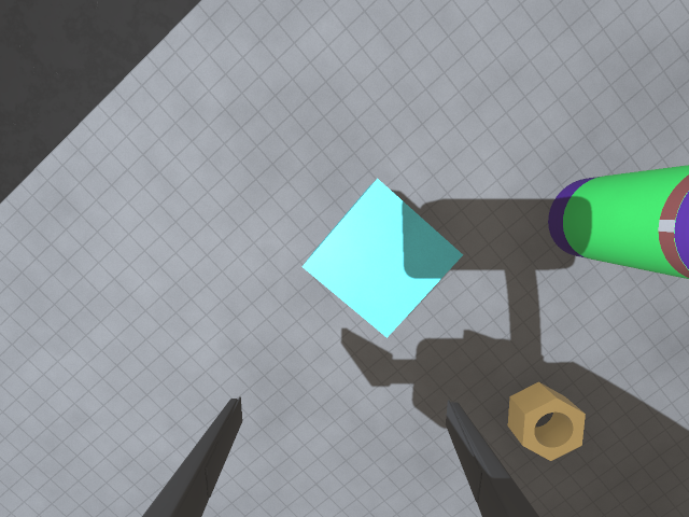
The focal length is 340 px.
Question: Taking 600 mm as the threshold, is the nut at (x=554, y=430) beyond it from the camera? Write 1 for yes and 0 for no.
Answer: 0

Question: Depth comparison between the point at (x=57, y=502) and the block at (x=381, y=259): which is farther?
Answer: point at (x=57, y=502)

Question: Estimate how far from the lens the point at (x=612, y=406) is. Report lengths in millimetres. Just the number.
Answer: 235

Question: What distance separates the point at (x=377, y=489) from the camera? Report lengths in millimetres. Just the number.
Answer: 245

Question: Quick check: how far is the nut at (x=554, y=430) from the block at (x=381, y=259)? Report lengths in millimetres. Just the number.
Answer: 183

